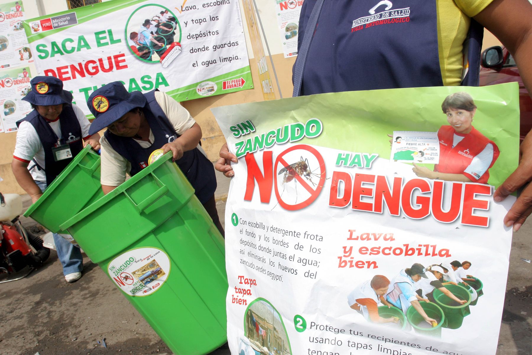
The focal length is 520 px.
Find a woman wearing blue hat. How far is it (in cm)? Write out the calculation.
Position in the image: (51, 151)
Opposite edges: (45, 76), (67, 280)
Span in pixels = √((67 − 45)² + (280 − 76)²) = 205 px
True span ≈ 135.5 cm
Depth = focal length × true span / span in pixels = 520 × 135.5 / 205 = 343.7 cm
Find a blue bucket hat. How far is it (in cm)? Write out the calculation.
Position in the image: (111, 104)
Opposite edges: (89, 129), (139, 91)
Span in pixels = √((139 − 89)² + (129 − 91)²) = 63 px
True span ≈ 29.5 cm
Depth = focal length × true span / span in pixels = 520 × 29.5 / 63 = 243.5 cm
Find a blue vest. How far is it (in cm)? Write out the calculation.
Position in the image: (161, 138)
Opposite edges: (108, 129), (215, 187)
Span in pixels = √((215 − 108)² + (187 − 129)²) = 122 px
True span ≈ 61.1 cm
Depth = focal length × true span / span in pixels = 520 × 61.1 / 122 = 260.4 cm
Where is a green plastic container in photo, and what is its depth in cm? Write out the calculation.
Position in the image: (69, 191)
Opposite edges: (41, 223), (99, 157)
Span in pixels = √((99 − 41)² + (223 − 157)²) = 88 px
True span ≈ 45.1 cm
Depth = focal length × true span / span in pixels = 520 × 45.1 / 88 = 266.5 cm
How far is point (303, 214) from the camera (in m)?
1.64
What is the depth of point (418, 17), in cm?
157.9
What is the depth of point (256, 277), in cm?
178.4
